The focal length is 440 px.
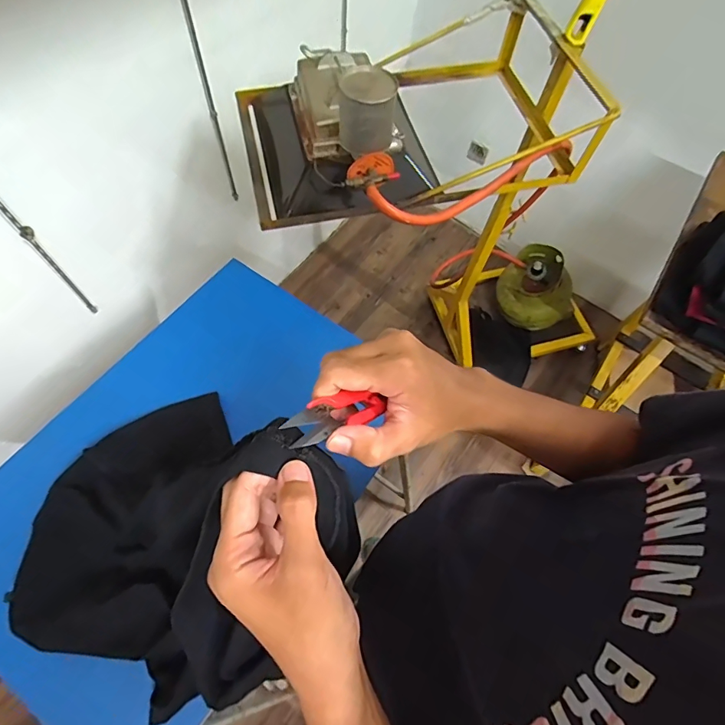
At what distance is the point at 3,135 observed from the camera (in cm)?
79.7

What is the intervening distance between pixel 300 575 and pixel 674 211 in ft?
5.739

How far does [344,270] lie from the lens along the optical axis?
6.137 feet

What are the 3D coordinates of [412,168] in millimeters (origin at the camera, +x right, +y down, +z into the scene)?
(91, -351, 792)

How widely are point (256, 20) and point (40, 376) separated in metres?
1.182

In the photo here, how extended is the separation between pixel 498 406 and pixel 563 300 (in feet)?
4.465

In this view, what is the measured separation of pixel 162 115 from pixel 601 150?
4.172ft

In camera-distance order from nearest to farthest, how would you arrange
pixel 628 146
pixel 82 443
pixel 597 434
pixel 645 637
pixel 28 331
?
pixel 645 637, pixel 597 434, pixel 82 443, pixel 28 331, pixel 628 146

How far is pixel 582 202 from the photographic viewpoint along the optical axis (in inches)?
62.98

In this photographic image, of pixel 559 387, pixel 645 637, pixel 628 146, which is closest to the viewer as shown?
pixel 645 637

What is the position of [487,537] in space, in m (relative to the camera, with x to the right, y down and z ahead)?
(0.109, 0.153, 0.381)

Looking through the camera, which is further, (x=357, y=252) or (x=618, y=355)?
(x=357, y=252)

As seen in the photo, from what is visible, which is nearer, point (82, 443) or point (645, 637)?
point (645, 637)

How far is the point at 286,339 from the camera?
903 mm

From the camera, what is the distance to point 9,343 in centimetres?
102.9

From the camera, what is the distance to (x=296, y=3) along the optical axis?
4.152 feet

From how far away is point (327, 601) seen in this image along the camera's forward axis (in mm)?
220

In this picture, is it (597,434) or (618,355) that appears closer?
(597,434)

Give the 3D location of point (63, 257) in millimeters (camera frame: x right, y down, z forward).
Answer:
(-671, -235, 987)

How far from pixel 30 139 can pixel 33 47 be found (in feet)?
0.521

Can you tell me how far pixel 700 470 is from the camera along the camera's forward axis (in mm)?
272

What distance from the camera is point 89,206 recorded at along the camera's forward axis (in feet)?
3.260

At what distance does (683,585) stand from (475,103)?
155.9 cm
